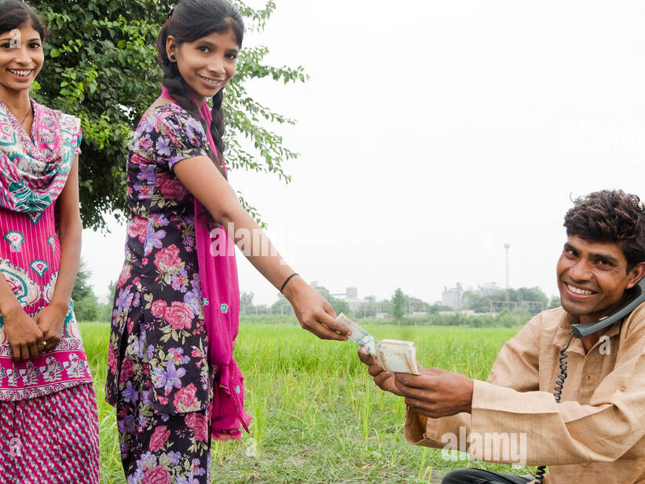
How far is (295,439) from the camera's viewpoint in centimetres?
514

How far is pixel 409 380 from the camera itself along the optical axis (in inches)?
81.1

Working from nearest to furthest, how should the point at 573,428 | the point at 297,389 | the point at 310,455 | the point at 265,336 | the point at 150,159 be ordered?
the point at 573,428 < the point at 150,159 < the point at 310,455 < the point at 297,389 < the point at 265,336

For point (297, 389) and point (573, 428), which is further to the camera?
point (297, 389)

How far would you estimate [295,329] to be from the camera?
12572 millimetres

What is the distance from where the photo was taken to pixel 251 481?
4.42 metres

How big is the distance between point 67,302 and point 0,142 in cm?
55

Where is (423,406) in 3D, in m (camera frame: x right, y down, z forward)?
(0.25, 0.41, 2.07)

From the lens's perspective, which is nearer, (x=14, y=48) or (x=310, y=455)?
(x=14, y=48)

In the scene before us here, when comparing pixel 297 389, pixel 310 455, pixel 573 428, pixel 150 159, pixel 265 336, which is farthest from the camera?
pixel 265 336

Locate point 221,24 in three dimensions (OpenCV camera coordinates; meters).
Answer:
(-0.30, -0.65, 2.50)

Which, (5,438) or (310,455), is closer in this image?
(5,438)

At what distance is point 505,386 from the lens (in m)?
2.54

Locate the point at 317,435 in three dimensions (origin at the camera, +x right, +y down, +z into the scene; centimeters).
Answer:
(-4, 122, 521)

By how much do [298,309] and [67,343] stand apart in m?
0.86

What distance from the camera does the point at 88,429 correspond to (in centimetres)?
266

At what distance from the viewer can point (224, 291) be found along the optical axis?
257 cm

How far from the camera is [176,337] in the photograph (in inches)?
96.7

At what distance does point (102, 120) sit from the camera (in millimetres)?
7097

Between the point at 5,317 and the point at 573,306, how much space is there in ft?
5.42

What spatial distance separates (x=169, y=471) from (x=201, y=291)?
1.82ft

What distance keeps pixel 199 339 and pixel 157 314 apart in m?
0.15

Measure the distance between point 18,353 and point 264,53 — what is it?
264 inches
